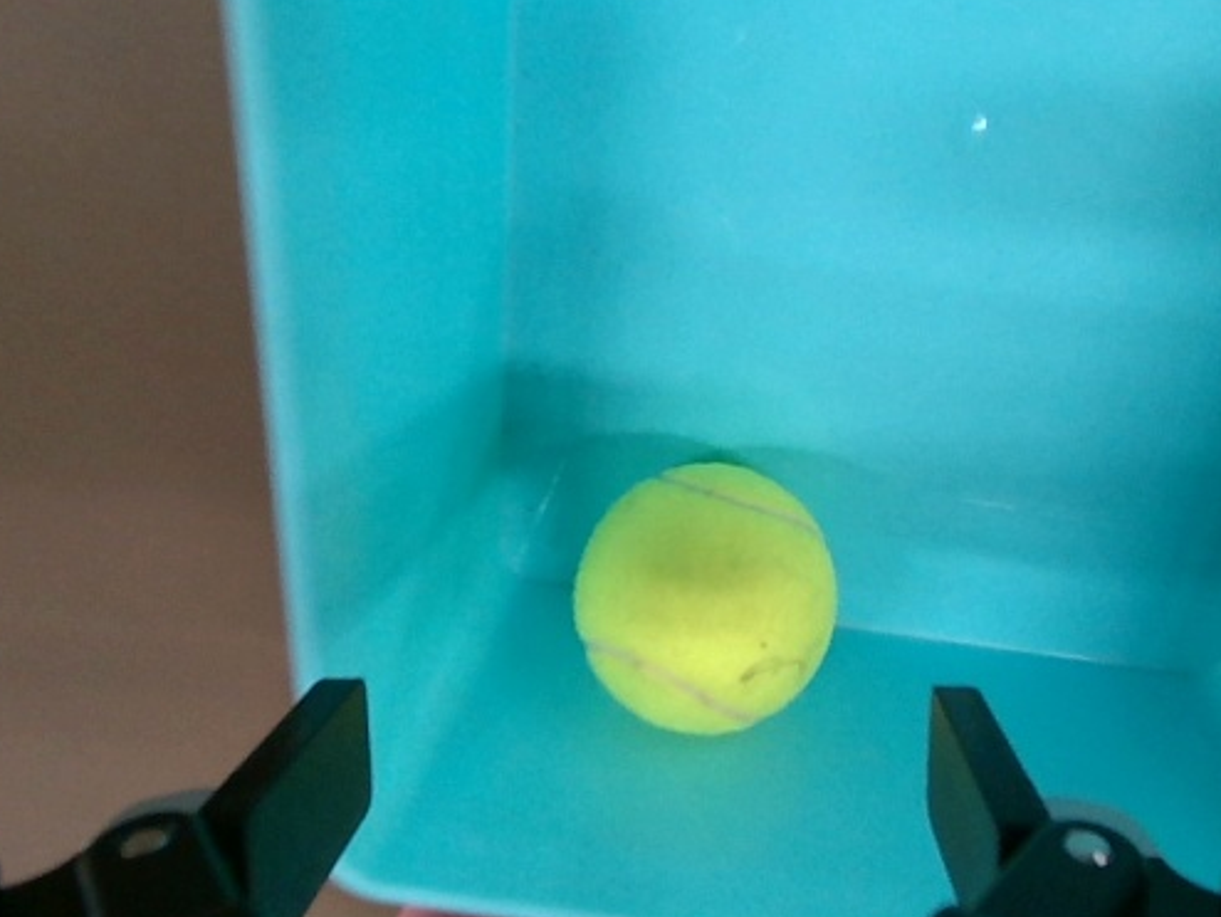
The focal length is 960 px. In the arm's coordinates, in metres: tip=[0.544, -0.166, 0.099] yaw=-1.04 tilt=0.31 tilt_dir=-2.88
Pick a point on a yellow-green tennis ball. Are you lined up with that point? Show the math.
Yellow-green tennis ball: at (705, 577)
Where the gripper would land: (687, 538)
Gap right in the image ≈ 0.005 m
Gap up in the image ≈ -0.006 m
Image right, in the arm's axes = (cos(yaw), sin(yaw)) = (cos(-1.04), sin(-1.04)) = (0.506, -0.862)
Image up, in the arm's axes = (-sin(yaw), cos(yaw)) = (0.862, 0.506)
Move = gap right × image right + gap up × image up = 0.005 × (0.506, -0.862) + (-0.006) × (0.862, 0.506) = (-0.003, -0.007) m
Target = tip + move = (0.544, -0.166) + (-0.003, -0.007) = (0.541, -0.173) m
Distance to move = √((-0.003)² + (-0.007)²) = 0.008 m
Lined up (within 0.02 m)? 0.008 < 0.02, so yes
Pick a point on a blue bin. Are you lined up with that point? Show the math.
Blue bin: at (992, 152)
Where the gripper would land: (687, 538)
Gap right in the image ≈ 0.068 m
Gap up in the image ≈ 0.075 m
Image right, in the arm's axes = (cos(yaw), sin(yaw)) = (cos(-1.04), sin(-1.04)) = (0.506, -0.862)
Image up, in the arm's axes = (-sin(yaw), cos(yaw)) = (0.862, 0.506)
Move = gap right × image right + gap up × image up = 0.068 × (0.506, -0.862) + 0.075 × (0.862, 0.506) = (0.099, -0.021) m
Target = tip + move = (0.544, -0.166) + (0.099, -0.021) = (0.643, -0.187) m
Distance to move = √(0.099² + (-0.021)²) = 0.101 m
Lined up (within 0.02 m)? 0.101 ≥ 0.02, so no
